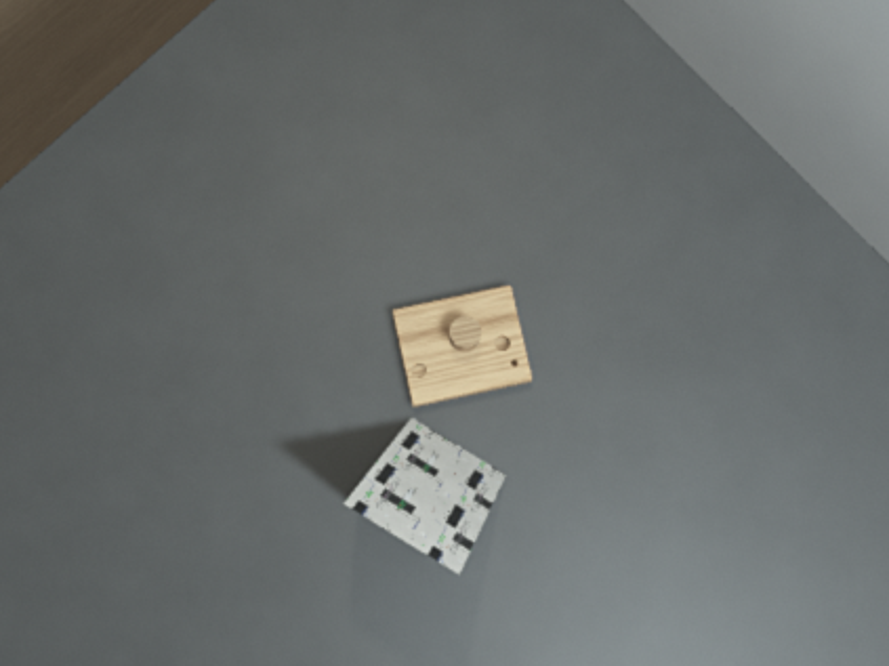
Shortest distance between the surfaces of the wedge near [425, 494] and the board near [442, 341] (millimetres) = 11 mm
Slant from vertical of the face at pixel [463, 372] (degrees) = 90 degrees
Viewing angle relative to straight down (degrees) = 11 degrees
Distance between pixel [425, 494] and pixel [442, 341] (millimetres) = 174 mm
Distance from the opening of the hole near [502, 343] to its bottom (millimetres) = 12 mm
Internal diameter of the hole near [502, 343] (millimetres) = 15 mm
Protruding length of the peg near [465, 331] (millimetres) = 26 mm
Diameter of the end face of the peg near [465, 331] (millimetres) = 30 mm
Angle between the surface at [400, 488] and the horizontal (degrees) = 60 degrees
